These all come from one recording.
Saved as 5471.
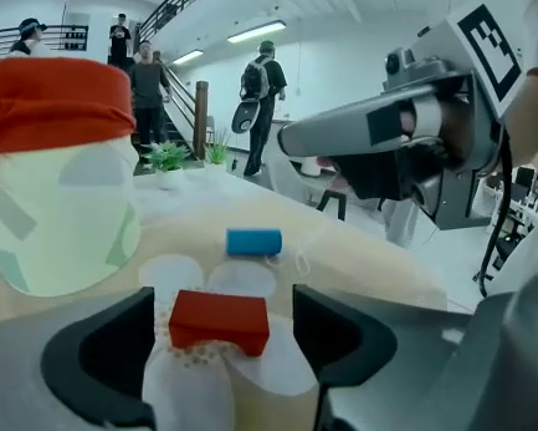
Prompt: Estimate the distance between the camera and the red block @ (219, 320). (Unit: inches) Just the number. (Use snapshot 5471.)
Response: 4.2

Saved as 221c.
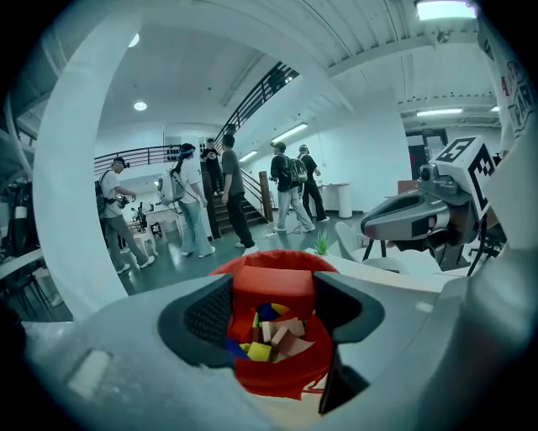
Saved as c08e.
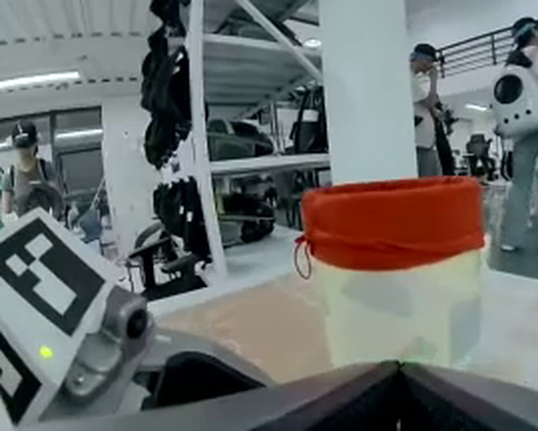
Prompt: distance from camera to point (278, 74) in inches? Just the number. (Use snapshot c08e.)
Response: 55.6

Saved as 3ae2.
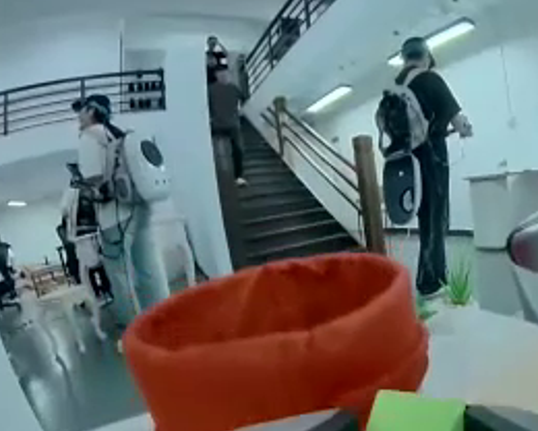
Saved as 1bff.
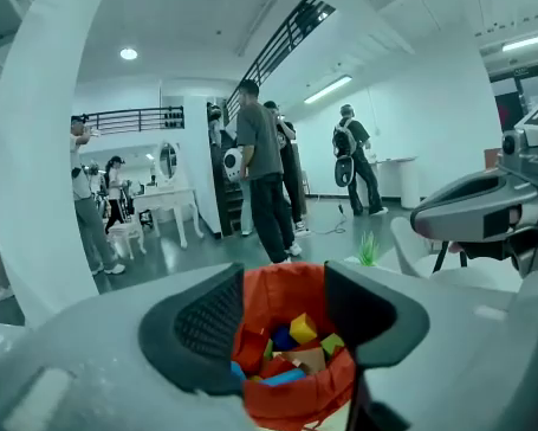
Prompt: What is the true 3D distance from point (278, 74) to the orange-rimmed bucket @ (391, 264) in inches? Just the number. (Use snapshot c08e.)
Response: 54.7

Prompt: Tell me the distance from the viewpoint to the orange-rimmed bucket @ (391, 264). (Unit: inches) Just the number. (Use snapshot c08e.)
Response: 8.6

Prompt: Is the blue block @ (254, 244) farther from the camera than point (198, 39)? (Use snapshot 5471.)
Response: No

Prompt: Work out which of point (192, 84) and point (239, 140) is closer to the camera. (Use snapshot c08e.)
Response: point (192, 84)

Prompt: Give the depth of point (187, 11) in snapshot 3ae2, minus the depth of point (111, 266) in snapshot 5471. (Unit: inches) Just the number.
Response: 242.1

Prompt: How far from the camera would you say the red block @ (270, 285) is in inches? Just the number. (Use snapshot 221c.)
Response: 3.3

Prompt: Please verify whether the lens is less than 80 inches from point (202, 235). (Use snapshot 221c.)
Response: Yes

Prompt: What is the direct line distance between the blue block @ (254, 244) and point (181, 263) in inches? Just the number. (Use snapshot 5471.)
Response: 3.2

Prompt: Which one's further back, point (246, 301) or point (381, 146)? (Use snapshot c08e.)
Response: point (381, 146)

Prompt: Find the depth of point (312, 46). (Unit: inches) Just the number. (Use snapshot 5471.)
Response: 93.9

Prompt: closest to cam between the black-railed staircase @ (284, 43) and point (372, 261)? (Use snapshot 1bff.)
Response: point (372, 261)

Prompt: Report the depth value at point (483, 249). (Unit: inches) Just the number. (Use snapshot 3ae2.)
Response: 105.8

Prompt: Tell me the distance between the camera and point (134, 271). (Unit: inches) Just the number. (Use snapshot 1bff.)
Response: 69.2

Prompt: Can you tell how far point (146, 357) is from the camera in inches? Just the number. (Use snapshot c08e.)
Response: 7.5

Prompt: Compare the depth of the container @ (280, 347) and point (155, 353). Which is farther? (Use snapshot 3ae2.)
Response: point (155, 353)

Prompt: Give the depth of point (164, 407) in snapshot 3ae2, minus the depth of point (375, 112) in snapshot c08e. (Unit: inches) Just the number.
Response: -32.5

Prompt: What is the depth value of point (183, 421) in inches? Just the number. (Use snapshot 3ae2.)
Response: 5.1

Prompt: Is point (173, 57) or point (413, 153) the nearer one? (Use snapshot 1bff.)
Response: point (413, 153)

